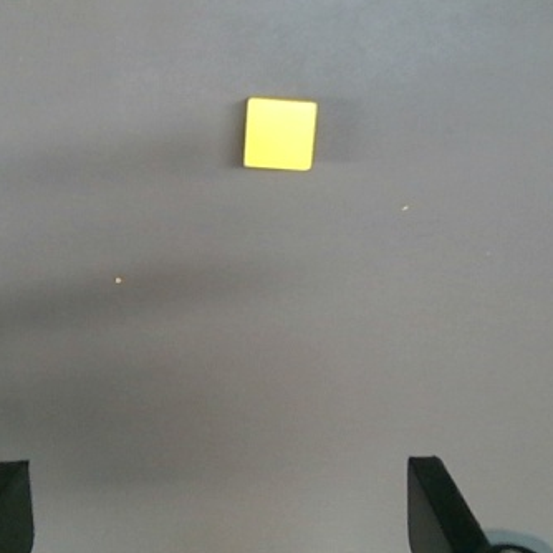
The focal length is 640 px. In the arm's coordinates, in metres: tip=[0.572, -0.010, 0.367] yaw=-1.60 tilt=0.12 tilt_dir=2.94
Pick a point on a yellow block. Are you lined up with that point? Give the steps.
Yellow block: at (278, 134)
Where the gripper would land: (254, 203)
Error right in the picture ≈ 0.020 m
Error up in the picture ≈ 0.060 m
Picture right, in the arm's axes = (cos(yaw), sin(yaw)) = (cos(-1.60), sin(-1.60)) = (-0.029, -1.000)
Picture up, in the arm's axes = (-sin(yaw), cos(yaw)) = (1.000, -0.029)
Move = error right * picture right + error up * picture up = 0.020 * (-0.029, -1.000) + 0.060 * (1.000, -0.029) = (0.059, -0.022) m
New position = tip + move = (0.572, -0.010) + (0.059, -0.022) = (0.631, -0.032) m
Distance to move = sqrt(0.059^2 + (-0.022)^2) = 0.063 m
Lined up (within 0.02 m)? 0.063 >= 0.02, so no
